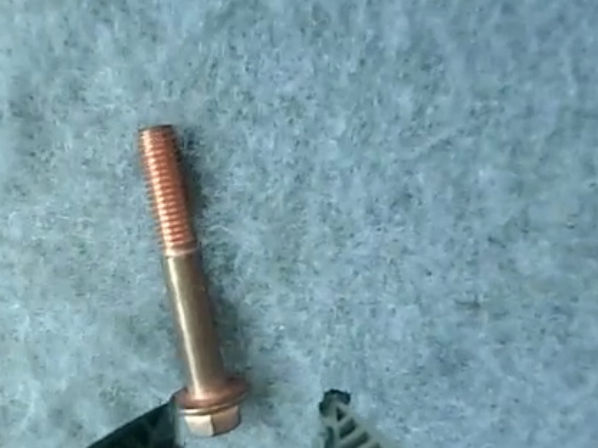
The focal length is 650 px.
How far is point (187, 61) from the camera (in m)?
0.144
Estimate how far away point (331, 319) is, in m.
0.159
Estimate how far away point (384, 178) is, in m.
0.145
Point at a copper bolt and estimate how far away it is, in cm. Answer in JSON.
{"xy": [209, 402], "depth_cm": 15.9}
